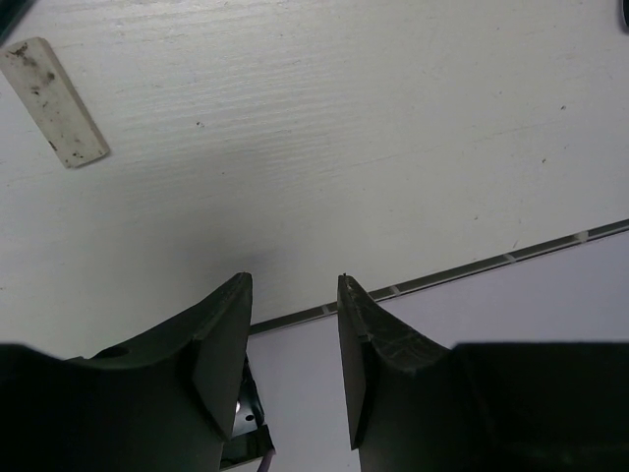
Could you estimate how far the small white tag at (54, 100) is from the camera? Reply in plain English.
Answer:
The distance between the lens and the small white tag at (54, 100) is 17.2 centimeters.
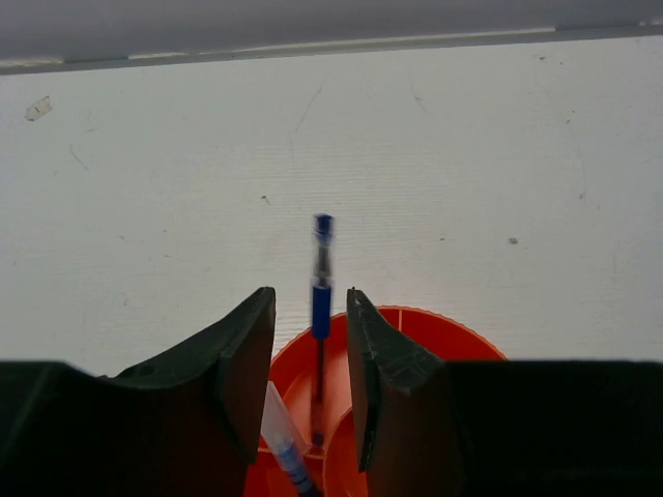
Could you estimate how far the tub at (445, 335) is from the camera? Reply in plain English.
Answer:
The distance between the lens and the tub at (445, 335) is 20.7 centimeters.
